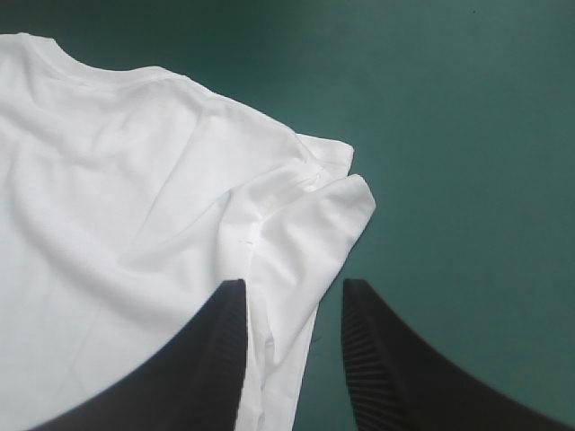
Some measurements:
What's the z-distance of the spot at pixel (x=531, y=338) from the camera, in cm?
33 centimeters
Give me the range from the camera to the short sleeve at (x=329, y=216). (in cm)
38 centimeters
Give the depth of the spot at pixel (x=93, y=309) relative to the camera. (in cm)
34 centimeters
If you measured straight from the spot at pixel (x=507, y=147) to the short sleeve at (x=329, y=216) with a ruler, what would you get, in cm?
19 centimeters
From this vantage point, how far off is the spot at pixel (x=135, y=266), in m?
0.35 meters
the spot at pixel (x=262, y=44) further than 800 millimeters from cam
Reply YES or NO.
NO
